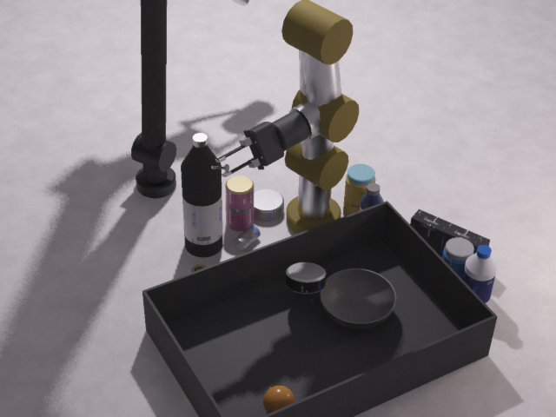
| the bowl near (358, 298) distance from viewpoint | 2.3 m |
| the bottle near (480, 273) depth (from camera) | 2.2 m |
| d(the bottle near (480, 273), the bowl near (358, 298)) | 0.3 m |
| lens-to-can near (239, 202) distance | 2.4 m |
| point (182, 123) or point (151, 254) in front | point (151, 254) |
